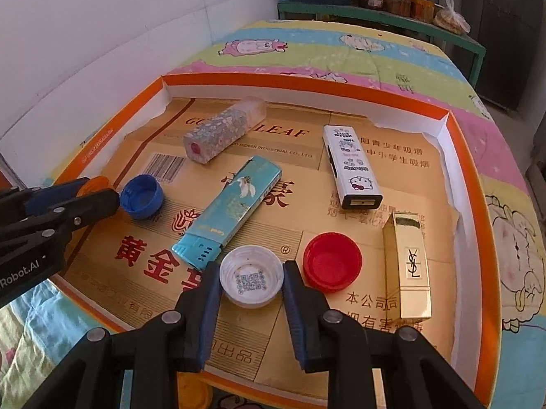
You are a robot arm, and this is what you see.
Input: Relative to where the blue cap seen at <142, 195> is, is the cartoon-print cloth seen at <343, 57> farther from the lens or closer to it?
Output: Farther
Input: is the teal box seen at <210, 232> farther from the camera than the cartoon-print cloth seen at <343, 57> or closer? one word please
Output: Closer
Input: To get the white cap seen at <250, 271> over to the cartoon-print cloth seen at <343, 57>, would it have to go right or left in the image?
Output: Right
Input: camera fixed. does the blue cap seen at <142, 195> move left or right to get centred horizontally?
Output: Right
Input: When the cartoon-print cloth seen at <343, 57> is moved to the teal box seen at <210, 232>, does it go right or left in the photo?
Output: Left
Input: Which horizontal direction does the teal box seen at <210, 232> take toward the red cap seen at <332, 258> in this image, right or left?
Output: Right
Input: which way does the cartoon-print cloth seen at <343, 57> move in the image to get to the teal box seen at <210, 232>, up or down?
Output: Down
